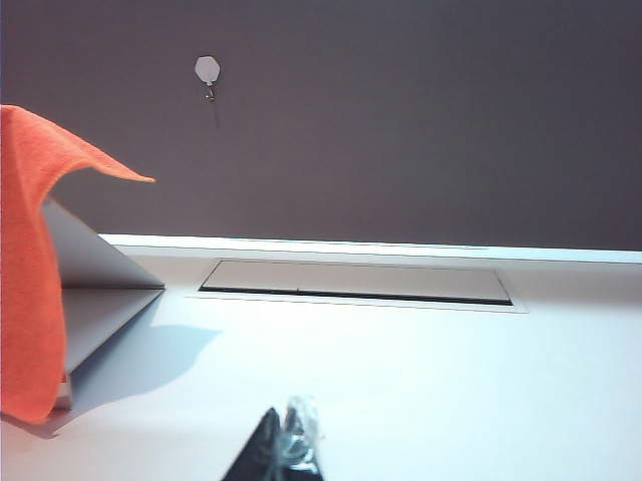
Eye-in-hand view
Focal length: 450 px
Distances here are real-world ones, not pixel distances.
The direct distance between the point at <145, 253> and the point at <34, 445> works out to 36.3 centimetres.
Straight-line distance, the point at <480, 319> to the point at <171, 192>: 44.1 centimetres.
Of the pair the point at <90, 430> and the point at <480, 319>, the one farther out is the point at <480, 319>.
The point at <145, 253> is farther from the camera than the point at <34, 445> by 33.5 centimetres.
The estimated depth of the point at <447, 272> from the camera is 60.1 centimetres.
A string stretched from the point at <90, 430> to the point at <447, 272> would measure 43.5 centimetres.
